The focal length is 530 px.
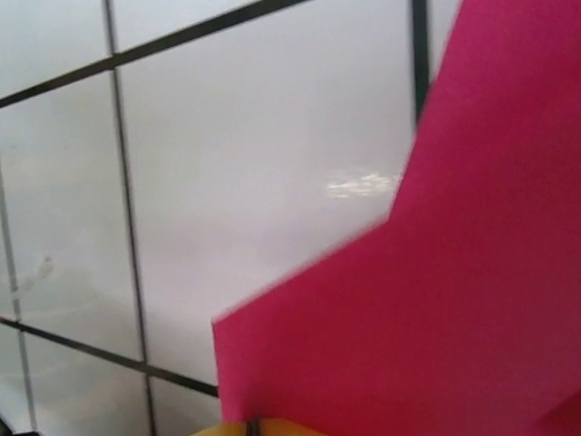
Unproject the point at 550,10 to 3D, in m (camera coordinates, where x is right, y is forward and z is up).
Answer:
(0.040, 0.087, 0.032)

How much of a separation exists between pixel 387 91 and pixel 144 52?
80 millimetres

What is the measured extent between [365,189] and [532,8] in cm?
4.3

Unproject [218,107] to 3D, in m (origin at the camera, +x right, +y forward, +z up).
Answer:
(-0.019, 0.138, 0.028)

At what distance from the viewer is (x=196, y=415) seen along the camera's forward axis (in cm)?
15.9

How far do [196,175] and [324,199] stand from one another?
0.140 feet

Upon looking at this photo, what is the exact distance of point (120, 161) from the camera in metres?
0.17

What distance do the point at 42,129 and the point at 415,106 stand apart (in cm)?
15.1

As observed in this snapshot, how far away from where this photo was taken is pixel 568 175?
0.283 ft

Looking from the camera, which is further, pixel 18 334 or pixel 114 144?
pixel 18 334

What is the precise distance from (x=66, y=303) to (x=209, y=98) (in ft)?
0.37

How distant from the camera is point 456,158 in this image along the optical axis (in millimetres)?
99

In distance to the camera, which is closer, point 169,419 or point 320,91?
point 320,91

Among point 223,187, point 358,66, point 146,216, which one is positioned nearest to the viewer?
point 358,66

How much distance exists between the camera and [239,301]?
0.14 meters

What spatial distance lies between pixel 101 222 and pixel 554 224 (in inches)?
5.57

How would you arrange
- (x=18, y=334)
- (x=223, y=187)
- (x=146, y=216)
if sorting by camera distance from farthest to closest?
1. (x=18, y=334)
2. (x=146, y=216)
3. (x=223, y=187)

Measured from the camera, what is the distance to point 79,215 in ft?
0.62

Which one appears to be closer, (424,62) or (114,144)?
(424,62)

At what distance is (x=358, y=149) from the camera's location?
11.4cm

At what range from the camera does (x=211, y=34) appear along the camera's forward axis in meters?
0.14

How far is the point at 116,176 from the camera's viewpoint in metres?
0.17

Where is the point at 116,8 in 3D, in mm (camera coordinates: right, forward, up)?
(-53, 160, 63)
